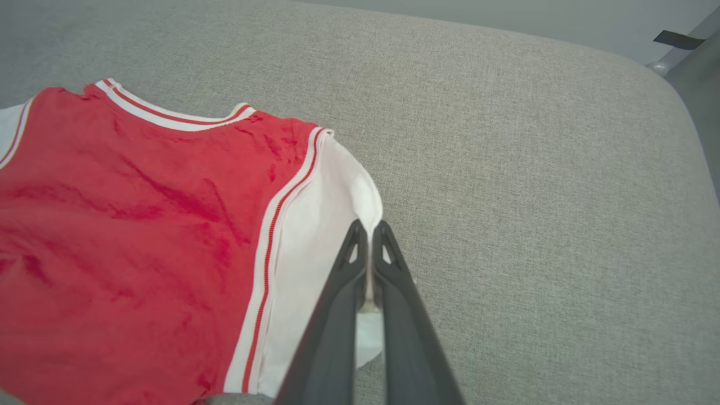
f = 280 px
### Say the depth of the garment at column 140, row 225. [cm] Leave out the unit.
19.2

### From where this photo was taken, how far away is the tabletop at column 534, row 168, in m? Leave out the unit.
0.222

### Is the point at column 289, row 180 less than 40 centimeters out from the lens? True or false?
True

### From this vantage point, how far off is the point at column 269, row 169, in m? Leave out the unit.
0.206

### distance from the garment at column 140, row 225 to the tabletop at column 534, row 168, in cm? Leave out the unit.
30.2

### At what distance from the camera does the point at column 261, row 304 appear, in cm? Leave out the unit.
16.9

